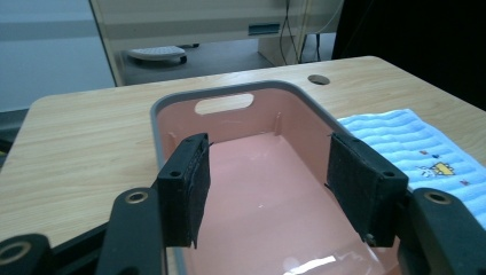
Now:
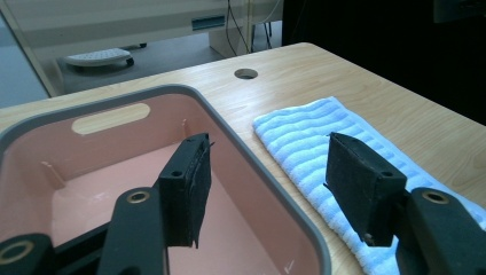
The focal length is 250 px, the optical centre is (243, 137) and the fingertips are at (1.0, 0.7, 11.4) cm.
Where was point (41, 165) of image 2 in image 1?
[169, 135]
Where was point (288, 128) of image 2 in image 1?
[368, 132]
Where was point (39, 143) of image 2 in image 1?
[171, 116]
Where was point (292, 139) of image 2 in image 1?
[374, 142]
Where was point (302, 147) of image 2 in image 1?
[383, 150]
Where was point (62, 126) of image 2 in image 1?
[189, 105]
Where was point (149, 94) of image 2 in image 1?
[256, 87]
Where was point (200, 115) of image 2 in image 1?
[297, 110]
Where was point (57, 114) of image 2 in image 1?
[189, 94]
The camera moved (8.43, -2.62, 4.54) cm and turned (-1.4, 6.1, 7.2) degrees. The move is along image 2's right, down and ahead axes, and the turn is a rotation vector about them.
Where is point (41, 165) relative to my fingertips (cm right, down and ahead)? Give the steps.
Same point in image 1: (169, 135)
Lens distortion: small
Corrected for the turn = (169, 135) rotated by (1.4, -6.1, -7.2) degrees = (139, 140)
Disparity in x = 139 - 41 = 98 px
Pixels from centre = 139 - 243 = -104 px
Depth = (focal length * move right - pixels from centre * move ahead) / disparity = (250 * 8.43 - (-104) * 4.54) / 98 = (2107.5 - (-472.16)) / 98 = 2579.66 / 98 = 26.3 cm
Right of the camera ~ -21.5 cm
Down from the camera ~ 3.0 cm
Offset = (right, down, depth) - fingertips = (-21.5, 3.0, 26.3) - (1.0, 0.7, 11.4) = (-22.5, 2.3, 14.9) cm
Is that point where the fingertips would close? no
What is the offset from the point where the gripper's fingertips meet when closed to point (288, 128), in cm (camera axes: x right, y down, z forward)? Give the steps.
Same point in image 1: (368, 132)
Lens distortion: small
Corrected for the turn = (368, 132) rotated by (1.4, -6.1, -7.2) degrees = (335, 113)
Disparity in x = 335 - 288 = 47 px
Pixels from centre = 335 - 243 = 92 px
Depth = (focal length * move right - pixels from centre * move ahead) / disparity = (250 * 8.43 - 92 * 4.54) / 47 = (2107.5 - 417.68) / 47 = 1689.82 / 47 = 36.0 cm
Right of the camera = (x - centre x) * depth / focal length = (288 - 243) * 36.0 / 250 = 6.5 cm
Down from the camera = (y - centre y) * depth / focal length = (128 - 137) * 36.0 / 250 = -1.3 cm
Offset = (right, down, depth) - fingertips = (6.5, -1.3, 36.0) - (1.0, 0.7, 11.4) = (5.5, -2.0, 24.6) cm
Is that point where the fingertips would close? no
